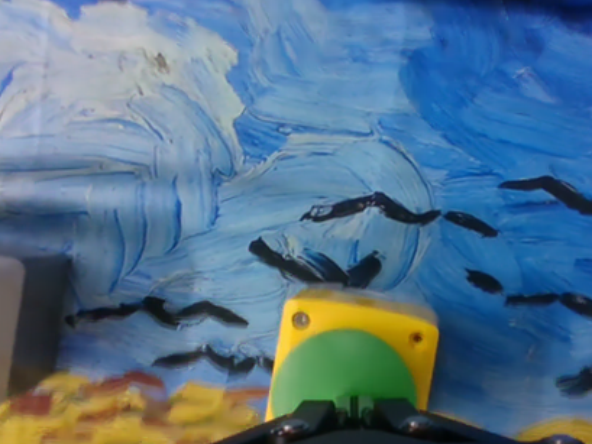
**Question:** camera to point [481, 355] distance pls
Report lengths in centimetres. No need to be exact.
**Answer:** 34 centimetres

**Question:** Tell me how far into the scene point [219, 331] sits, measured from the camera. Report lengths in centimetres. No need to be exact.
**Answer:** 36 centimetres

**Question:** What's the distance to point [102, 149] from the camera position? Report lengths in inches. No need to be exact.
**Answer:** 14 inches

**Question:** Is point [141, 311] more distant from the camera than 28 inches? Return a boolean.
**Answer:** False

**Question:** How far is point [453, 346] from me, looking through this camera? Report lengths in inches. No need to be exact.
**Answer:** 13 inches

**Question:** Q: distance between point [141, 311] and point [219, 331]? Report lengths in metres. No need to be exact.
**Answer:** 0.04 metres

